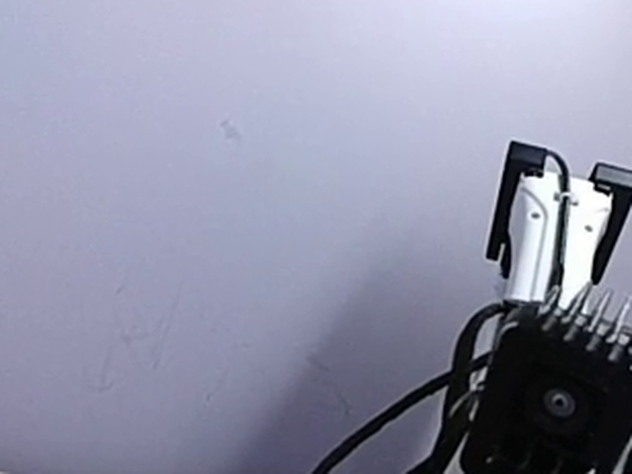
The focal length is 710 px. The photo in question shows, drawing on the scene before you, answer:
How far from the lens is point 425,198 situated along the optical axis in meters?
0.69

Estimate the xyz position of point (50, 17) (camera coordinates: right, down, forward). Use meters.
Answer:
(-0.278, -0.231, 0.679)

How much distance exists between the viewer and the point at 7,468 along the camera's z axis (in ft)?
2.54

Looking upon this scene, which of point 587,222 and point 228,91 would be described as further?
point 228,91

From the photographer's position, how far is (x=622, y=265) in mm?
694

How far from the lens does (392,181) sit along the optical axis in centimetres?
69.3

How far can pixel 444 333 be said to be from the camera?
718mm

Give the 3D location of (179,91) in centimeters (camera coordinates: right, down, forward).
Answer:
(-13.7, -14.5, 68.6)

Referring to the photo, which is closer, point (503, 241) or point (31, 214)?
point (503, 241)

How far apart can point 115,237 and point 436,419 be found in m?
0.39

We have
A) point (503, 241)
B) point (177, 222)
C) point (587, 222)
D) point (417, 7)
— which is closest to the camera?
point (587, 222)

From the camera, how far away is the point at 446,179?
0.69 m

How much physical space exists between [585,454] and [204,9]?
620 mm

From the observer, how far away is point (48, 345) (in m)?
0.74

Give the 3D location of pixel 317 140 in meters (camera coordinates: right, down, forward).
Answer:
(0.000, -0.094, 0.690)

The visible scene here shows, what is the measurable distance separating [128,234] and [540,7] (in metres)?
0.47

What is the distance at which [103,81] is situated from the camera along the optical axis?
0.69 metres

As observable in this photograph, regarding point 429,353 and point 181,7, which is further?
point 429,353

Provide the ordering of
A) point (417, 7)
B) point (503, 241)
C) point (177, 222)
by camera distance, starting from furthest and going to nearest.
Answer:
point (177, 222)
point (417, 7)
point (503, 241)

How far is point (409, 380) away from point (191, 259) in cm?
26.0

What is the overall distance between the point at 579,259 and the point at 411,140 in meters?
0.31

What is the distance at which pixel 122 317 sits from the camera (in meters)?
0.73

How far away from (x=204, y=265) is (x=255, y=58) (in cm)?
21.3
